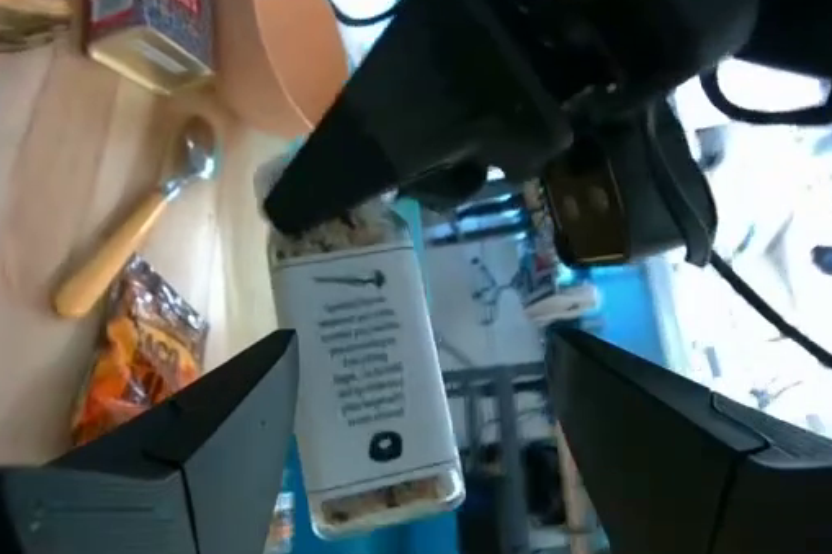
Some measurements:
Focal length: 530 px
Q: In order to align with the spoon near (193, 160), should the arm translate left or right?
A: Left
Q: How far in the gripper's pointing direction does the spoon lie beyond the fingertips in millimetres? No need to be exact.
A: 261 mm
